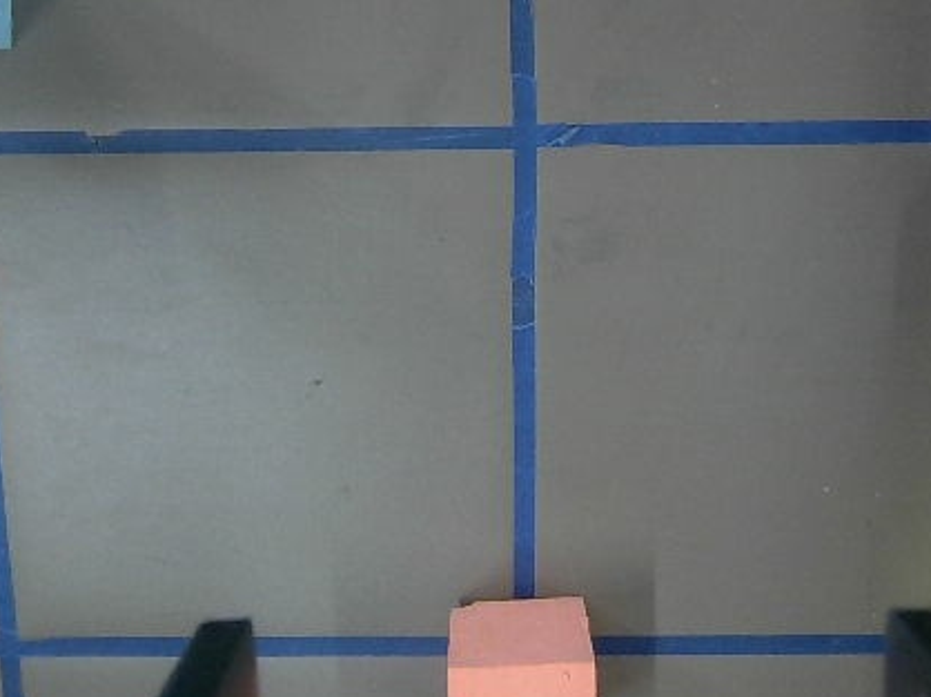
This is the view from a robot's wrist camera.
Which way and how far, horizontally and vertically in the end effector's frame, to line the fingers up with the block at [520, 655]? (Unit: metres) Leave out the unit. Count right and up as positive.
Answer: [0.001, -0.135]
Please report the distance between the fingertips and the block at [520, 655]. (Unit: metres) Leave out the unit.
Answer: 0.293
